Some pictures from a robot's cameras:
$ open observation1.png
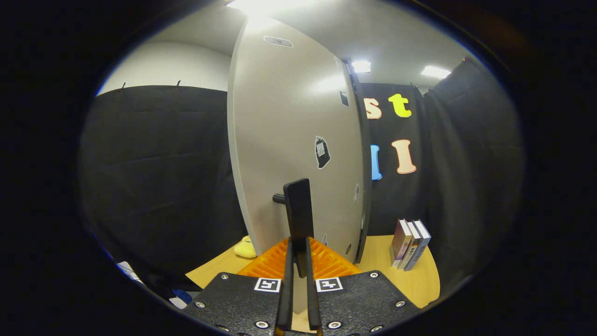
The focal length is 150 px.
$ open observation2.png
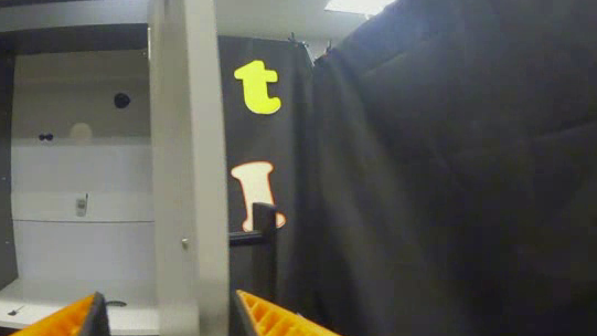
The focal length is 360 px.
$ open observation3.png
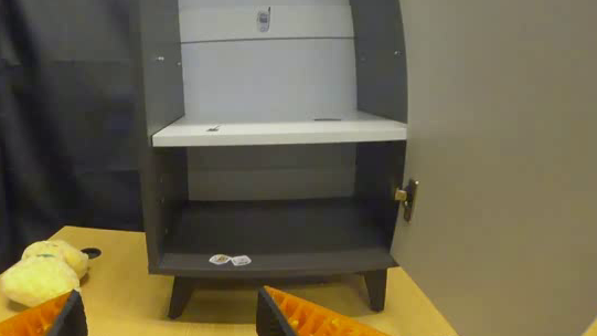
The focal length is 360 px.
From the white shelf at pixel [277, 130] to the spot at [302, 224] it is 196 millimetres.
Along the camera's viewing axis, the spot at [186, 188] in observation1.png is 904 millimetres out.
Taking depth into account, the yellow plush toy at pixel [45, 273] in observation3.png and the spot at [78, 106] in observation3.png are 625 millimetres apart.
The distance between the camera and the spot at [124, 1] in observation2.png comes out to 495 millimetres.
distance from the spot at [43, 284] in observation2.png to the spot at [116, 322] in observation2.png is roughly 262 millimetres
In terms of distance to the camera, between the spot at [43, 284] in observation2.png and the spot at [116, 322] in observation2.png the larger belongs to the spot at [43, 284] in observation2.png.
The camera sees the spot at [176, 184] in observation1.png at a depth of 837 millimetres.
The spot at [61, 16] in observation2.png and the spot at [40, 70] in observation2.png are 288 millimetres apart.
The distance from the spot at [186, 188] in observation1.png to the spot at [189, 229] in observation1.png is 365 millimetres.
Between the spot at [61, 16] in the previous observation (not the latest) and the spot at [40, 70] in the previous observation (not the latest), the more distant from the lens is the spot at [40, 70] in the previous observation (not the latest).
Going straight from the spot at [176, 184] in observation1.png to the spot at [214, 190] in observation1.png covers 335 millimetres.
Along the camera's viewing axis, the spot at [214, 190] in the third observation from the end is 1082 millimetres out.
